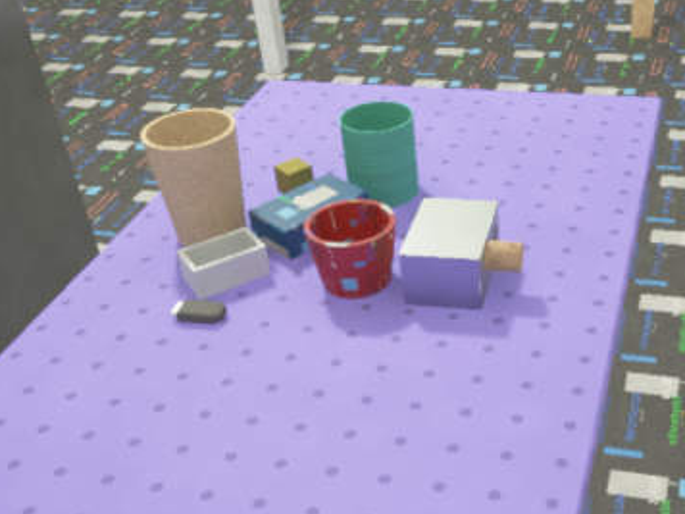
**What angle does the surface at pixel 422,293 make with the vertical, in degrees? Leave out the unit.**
0

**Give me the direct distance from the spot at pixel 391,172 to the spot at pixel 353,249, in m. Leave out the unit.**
0.174

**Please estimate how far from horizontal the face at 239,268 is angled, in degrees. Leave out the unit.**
89

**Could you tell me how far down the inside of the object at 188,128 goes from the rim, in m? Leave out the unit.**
0.111

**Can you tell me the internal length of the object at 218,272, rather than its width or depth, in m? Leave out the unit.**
0.062

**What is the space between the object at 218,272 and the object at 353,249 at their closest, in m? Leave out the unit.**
0.048

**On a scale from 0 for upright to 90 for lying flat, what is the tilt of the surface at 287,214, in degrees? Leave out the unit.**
90

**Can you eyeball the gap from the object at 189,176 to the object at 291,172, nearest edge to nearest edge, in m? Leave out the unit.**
0.056

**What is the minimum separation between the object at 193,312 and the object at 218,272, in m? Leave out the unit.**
0.013

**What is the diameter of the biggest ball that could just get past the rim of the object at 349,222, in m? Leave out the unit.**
0.072

